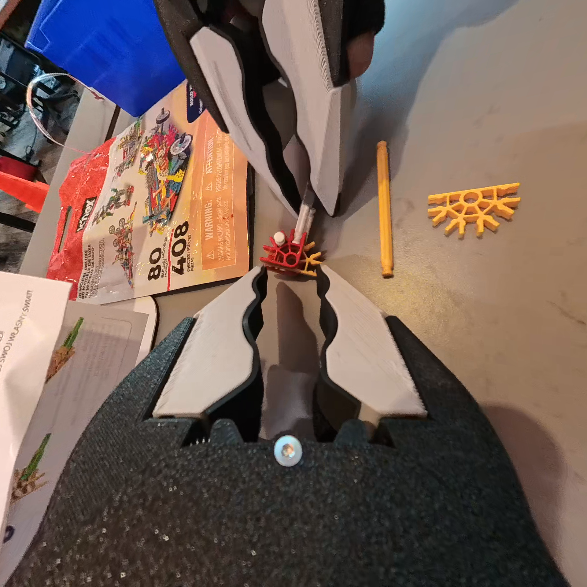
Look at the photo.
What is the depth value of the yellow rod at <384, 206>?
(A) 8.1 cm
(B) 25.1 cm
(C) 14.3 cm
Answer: (C)
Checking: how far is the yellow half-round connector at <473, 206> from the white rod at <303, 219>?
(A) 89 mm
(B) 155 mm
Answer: (A)
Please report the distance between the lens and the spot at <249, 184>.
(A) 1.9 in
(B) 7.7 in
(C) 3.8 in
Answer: (B)
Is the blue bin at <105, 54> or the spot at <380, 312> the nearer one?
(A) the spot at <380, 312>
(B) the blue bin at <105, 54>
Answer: (A)
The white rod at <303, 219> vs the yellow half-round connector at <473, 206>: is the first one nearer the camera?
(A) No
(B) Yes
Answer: (A)
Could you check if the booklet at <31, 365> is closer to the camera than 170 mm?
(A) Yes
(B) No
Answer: (A)
